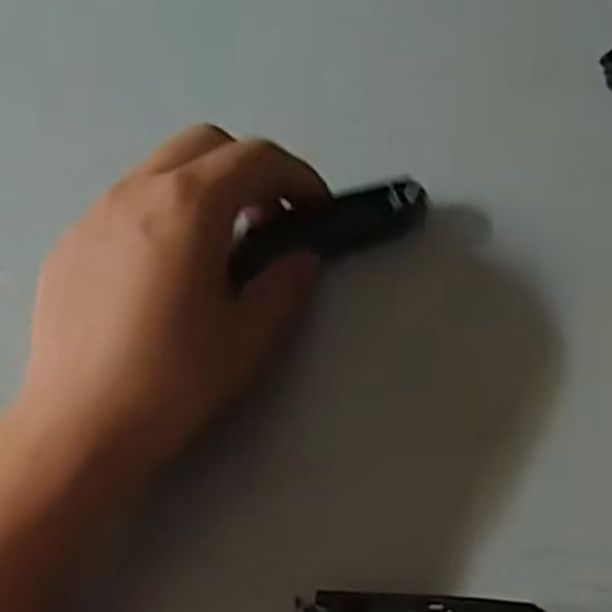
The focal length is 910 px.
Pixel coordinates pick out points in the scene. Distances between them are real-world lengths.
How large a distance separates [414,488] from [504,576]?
3.9 centimetres

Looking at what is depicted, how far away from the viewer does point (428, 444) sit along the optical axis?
0.300m

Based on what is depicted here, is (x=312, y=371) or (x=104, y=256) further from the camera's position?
(x=312, y=371)

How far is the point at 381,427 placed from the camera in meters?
0.300

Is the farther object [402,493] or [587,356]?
[587,356]

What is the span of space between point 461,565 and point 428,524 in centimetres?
1.6

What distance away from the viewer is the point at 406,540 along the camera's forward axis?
0.282m

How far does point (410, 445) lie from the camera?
0.298 m

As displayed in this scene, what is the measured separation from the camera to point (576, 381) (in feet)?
1.112

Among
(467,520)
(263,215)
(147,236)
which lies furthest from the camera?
(263,215)

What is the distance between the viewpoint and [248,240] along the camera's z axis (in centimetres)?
32.3

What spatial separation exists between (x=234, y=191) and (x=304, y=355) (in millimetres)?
62

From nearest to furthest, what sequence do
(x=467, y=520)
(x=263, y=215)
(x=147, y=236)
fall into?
1. (x=147, y=236)
2. (x=467, y=520)
3. (x=263, y=215)

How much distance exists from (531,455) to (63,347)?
15.5 centimetres

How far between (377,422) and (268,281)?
0.194 feet

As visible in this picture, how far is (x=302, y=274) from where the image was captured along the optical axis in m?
0.308

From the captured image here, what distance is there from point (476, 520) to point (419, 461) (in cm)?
2.6

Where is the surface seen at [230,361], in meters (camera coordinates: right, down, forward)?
(-0.023, 0.017, 0.280)

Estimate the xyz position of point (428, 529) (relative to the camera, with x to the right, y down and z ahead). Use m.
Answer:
(0.039, 0.071, 0.285)

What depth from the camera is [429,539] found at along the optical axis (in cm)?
28.3

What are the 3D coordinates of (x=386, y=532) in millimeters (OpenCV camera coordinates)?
(25, 71, 283)

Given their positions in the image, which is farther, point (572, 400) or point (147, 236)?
point (572, 400)

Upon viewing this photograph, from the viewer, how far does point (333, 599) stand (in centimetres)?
26.4
